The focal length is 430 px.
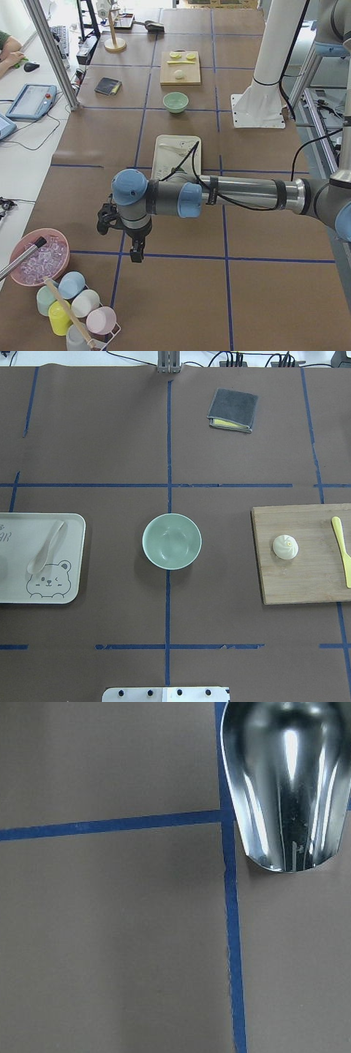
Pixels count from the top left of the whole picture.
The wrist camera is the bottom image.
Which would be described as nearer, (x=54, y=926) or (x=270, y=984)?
(x=270, y=984)

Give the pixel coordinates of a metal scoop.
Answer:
(290,769)

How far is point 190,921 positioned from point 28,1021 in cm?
16.2

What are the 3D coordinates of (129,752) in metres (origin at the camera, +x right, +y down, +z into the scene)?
(-0.037, -0.104, 0.367)

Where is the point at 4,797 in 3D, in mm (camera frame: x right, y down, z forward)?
(-146, -68, 391)

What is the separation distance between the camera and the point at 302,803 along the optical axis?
12.12 inches

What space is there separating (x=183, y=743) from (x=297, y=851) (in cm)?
13.1

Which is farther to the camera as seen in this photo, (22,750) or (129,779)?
(22,750)

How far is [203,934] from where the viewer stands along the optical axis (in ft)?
1.127

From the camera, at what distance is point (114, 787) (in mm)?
368

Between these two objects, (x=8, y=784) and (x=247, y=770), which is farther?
(x=8, y=784)

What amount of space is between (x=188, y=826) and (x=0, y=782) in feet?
0.557

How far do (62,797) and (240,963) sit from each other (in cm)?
20.4

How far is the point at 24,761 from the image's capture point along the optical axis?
0.388 meters

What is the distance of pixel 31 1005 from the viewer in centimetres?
37.3

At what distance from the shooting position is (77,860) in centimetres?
37.2

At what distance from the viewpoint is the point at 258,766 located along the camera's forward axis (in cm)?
31.3

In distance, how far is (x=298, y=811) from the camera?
0.309 meters
